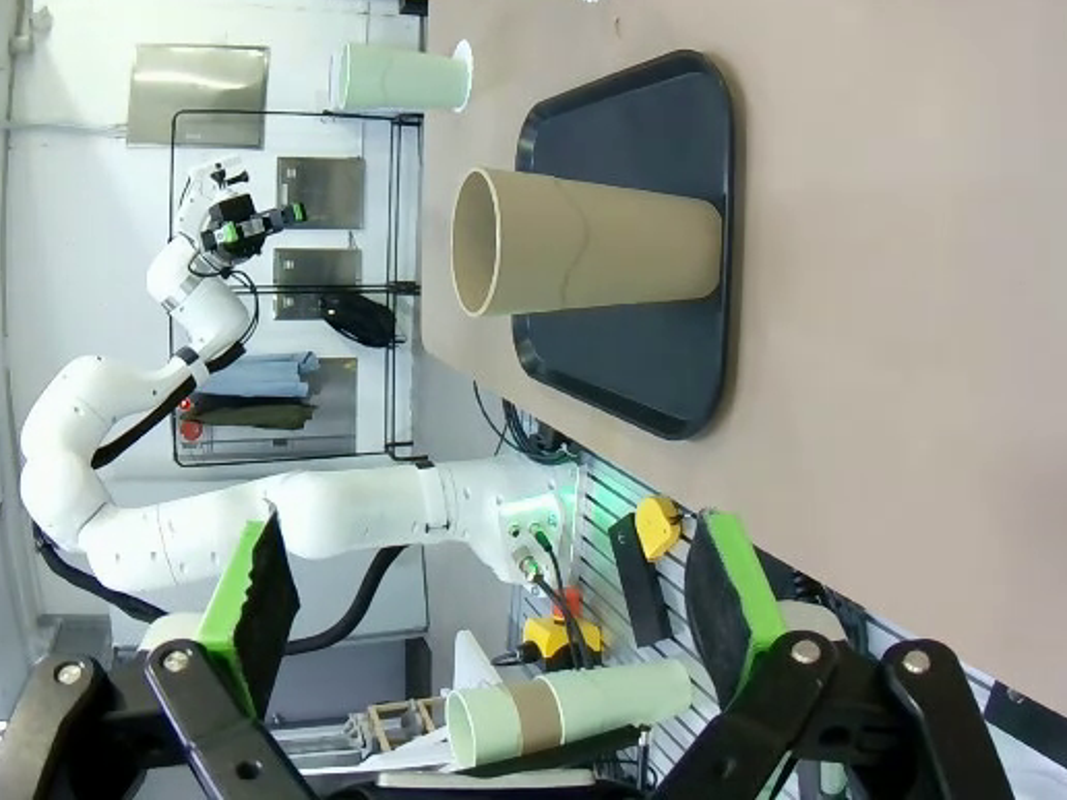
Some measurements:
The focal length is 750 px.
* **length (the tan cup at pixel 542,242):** 17 cm
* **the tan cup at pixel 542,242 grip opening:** 7 cm
